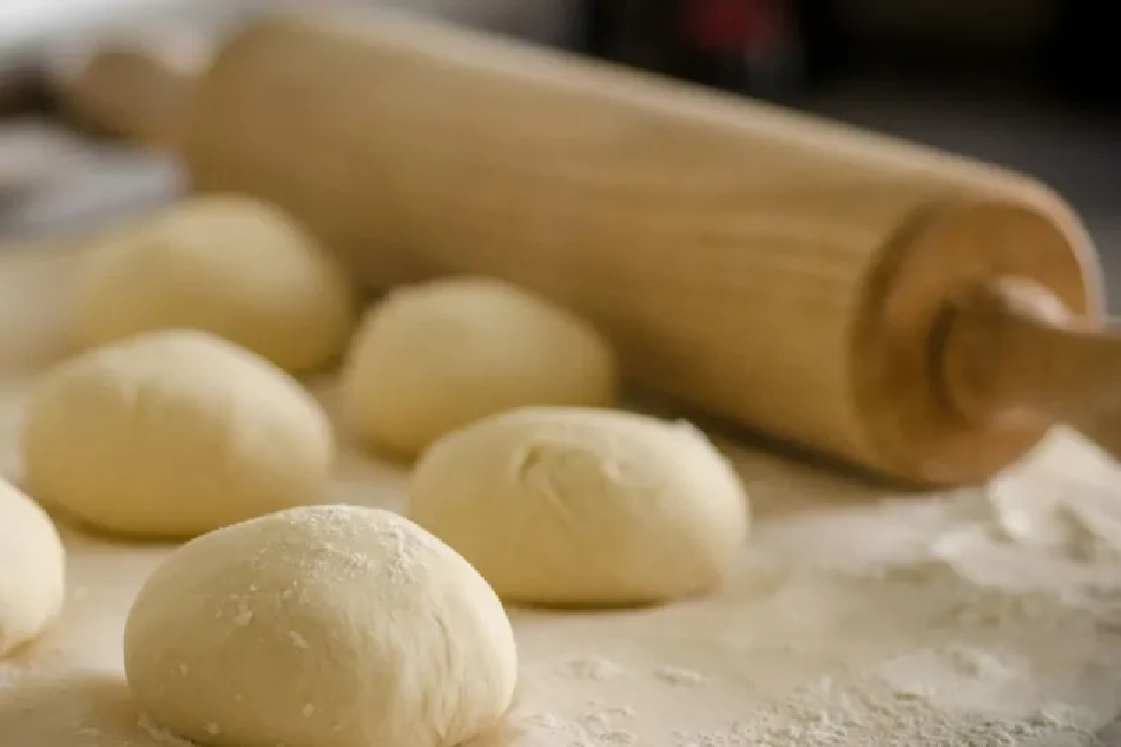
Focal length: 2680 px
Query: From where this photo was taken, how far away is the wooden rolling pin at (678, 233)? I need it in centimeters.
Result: 69.8
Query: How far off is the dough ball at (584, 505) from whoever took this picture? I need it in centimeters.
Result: 60.4
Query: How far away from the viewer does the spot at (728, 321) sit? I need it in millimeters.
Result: 687
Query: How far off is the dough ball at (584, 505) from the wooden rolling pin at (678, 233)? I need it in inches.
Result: 4.7
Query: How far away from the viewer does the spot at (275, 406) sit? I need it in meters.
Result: 0.644
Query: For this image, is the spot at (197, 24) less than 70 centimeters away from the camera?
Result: No
